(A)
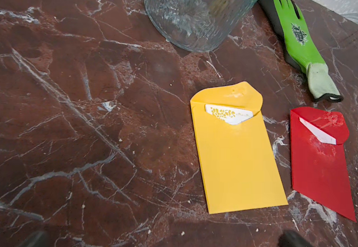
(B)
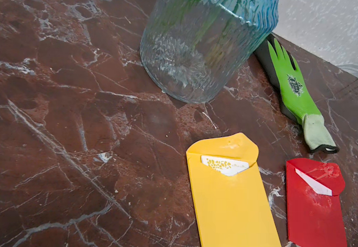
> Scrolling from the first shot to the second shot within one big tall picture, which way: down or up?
up
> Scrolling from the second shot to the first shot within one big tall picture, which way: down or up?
down
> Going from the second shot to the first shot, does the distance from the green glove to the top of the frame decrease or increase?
decrease
